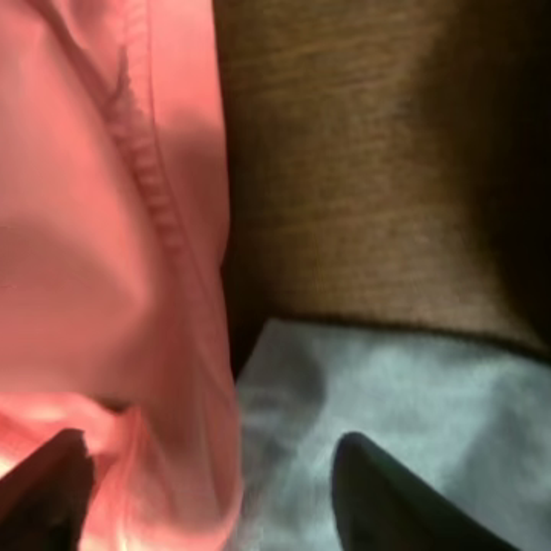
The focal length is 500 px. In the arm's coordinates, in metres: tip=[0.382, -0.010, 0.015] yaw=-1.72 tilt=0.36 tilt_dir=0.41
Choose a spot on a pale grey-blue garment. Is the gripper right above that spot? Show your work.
Pale grey-blue garment: at (398, 427)
Where the gripper would land: (219, 431)
Error right in the image ≈ 0.037 m
Error up in the image ≈ 0.000 m
Image right, in the arm's axes = (cos(yaw), sin(yaw)) = (cos(-1.72), sin(-1.72)) = (-0.149, -0.989)
Image up, in the arm's axes = (-sin(yaw), cos(yaw)) = (0.989, -0.149)
Move = error right · image right + error up · image up = 0.037 · (-0.149, -0.989) + 0.000 · (0.989, -0.149) = (-0.006, -0.037) m
Target = tip + move = (0.382, -0.010) + (-0.006, -0.037) = (0.376, -0.047) m
Length of the move = √((-0.006)² + (-0.037)²) = 0.037 m
Lined up (within 0.02 m)? 0.037 ≥ 0.02, so no
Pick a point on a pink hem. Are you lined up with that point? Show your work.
Pink hem: at (170, 306)
Where the gripper would land: (219, 431)
Error right in the image ≈ -0.011 m
Error up in the image ≈ 0.026 m
Image right, in the arm's axes = (cos(yaw), sin(yaw)) = (cos(-1.72), sin(-1.72)) = (-0.149, -0.989)
Image up, in the arm's axes = (-sin(yaw), cos(yaw)) = (0.989, -0.149)
Move = error right · image right + error up · image up = -0.011 · (-0.149, -0.989) + 0.026 · (0.989, -0.149) = (0.027, 0.007) m
Target = tip + move = (0.382, -0.010) + (0.027, 0.007) = (0.409, -0.003) m
Length of the move = √(0.027² + 0.007²) = 0.028 m
Lined up (within 0.02 m)? 0.028 ≥ 0.02, so no
